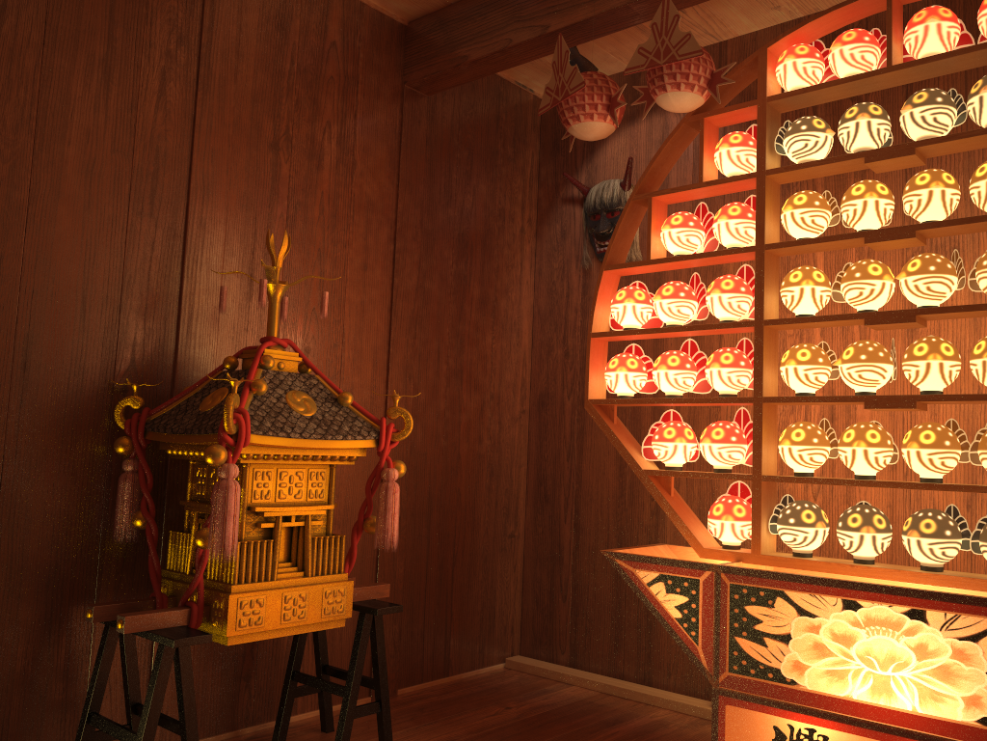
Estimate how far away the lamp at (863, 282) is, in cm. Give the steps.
Edges: (838, 284), (896, 284)
Real span ≈ 15.5 cm
Apparent span = 896 - 838 = 58 px
Focal length ≈ 850 px
Depth = focal length * real span / apparent span = 850 * 15.5 / 58 = 227.2 cm
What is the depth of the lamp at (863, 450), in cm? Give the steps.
Edges: (848, 426), (882, 469)
Real span ≈ 14.6 cm
Apparent span = sqrt((882 - 848)^2 + (469 - 426)^2) = 55 px
Depth = focal length * real span / apparent span = 850 * 14.6 / 55 = 225.6 cm
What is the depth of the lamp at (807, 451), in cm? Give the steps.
Edges: (803, 421), (803, 476)
Real span ≈ 15.5 cm
Apparent span = 476 - 421 = 55 px
Depth = focal length * real span / apparent span = 850 * 15.5 / 55 = 239.5 cm
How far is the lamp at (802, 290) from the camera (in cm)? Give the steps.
Edges: (780, 290), (831, 290)
Real span ≈ 14.6 cm
Apparent span = 831 - 780 = 51 px
Depth = focal length * real span / apparent span = 850 * 14.6 / 51 = 243.3 cm
